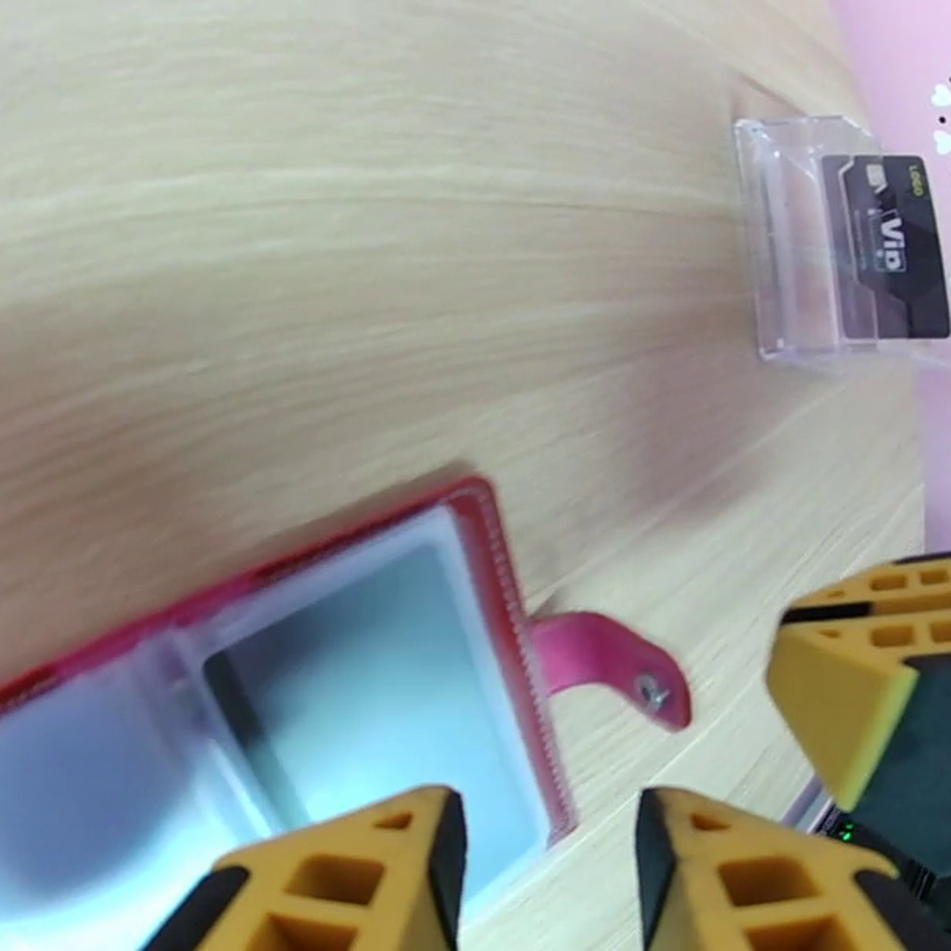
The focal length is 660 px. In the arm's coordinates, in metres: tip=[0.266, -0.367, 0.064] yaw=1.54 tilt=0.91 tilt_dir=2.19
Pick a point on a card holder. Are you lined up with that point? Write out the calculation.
Card holder: pixel (374, 665)
Where the gripper would land if it went straight down: (381, 733)
Gap right in the picture: about 0.000 m
Gap up in the picture: about 0.015 m
Picture right, in the arm's axes = (cos(yaw), sin(yaw)) = (cos(1.54), sin(1.54)) = (0.031, 1.000)
Picture up, in the arm's axes = (-sin(yaw), cos(yaw)) = (-1.000, 0.031)
Move = gap right * picture right + gap up * picture up = 0.000 * (0.031, 1.000) + 0.015 * (-1.000, 0.031) = (-0.015, 0.000) m
New position = tip + move = (0.266, -0.367) + (-0.015, 0.000) = (0.251, -0.367) m
Length of the move = sqrt((-0.015)^2 + 0.000^2) = 0.015 m
Lined up (within 0.02 m)? 0.015 < 0.02, so yes
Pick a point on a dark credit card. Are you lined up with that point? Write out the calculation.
Dark credit card: pixel (882, 222)
Where the gripper would land if it went straight down: (381, 733)
Gap right in the picture: about 0.211 m
Gap up in the picture: about 0.170 m
Picture right, in the arm's axes = (cos(yaw), sin(yaw)) = (cos(1.54), sin(1.54)) = (0.031, 1.000)
Picture up, in the arm's axes = (-sin(yaw), cos(yaw)) = (-1.000, 0.031)
Move = gap right * picture right + gap up * picture up = 0.211 * (0.031, 1.000) + 0.170 * (-1.000, 0.031) = (-0.163, 0.216) m
New position = tip + move = (0.266, -0.367) + (-0.163, 0.216) = (0.103, -0.151) m
Length of the move = sqrt((-0.163)^2 + 0.216^2) = 0.271 m
Lined up (within 0.02 m)? 0.271 >= 0.02, so no
